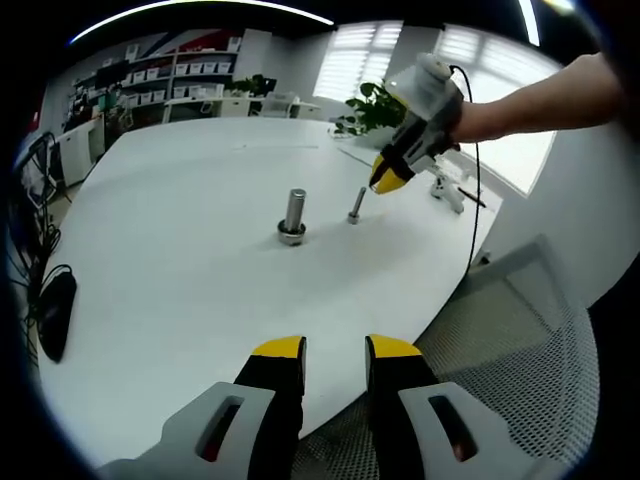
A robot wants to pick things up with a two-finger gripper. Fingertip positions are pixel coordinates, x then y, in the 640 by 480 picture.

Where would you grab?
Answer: [[276, 213], [311, 217]]

